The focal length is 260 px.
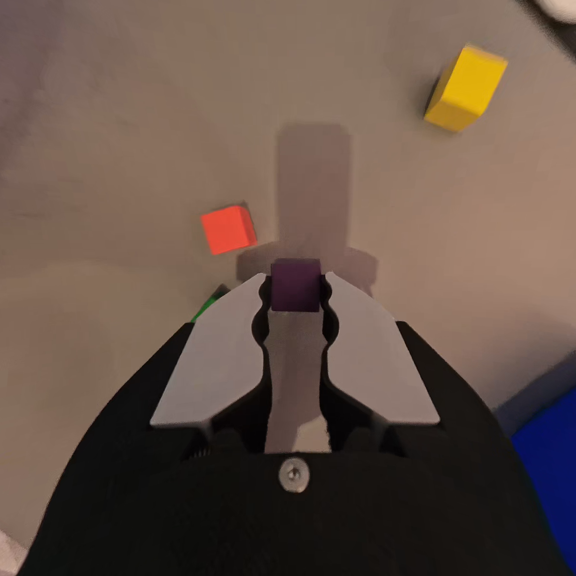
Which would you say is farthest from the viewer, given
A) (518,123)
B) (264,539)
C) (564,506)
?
(518,123)

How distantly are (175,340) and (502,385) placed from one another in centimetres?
23.3

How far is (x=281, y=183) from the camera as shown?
0.184 metres

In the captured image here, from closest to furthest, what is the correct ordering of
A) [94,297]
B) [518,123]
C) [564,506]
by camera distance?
[564,506] → [518,123] → [94,297]

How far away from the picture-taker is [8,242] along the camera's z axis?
0.208 meters

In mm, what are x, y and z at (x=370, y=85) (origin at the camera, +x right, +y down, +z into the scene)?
(53, -129, 168)

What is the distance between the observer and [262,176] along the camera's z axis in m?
0.184

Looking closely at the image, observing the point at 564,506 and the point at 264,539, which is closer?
the point at 264,539

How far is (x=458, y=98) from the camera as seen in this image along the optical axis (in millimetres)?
142

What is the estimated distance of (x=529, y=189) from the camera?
169 mm

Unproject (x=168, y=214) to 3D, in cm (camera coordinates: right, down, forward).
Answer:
(-8.6, -5.2, 19.4)

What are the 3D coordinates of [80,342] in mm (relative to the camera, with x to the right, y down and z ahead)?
(-166, 44, 218)

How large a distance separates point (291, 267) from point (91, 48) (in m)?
0.201

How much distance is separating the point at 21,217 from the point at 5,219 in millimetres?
12

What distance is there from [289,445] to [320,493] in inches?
7.66

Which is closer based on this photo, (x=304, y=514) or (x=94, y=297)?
(x=304, y=514)

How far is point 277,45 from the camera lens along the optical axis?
0.555 feet

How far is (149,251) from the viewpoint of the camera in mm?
200

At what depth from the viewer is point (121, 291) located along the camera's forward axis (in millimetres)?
208

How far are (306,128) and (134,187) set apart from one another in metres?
0.127

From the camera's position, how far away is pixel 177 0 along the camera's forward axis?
0.558 ft

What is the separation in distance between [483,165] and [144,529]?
232mm
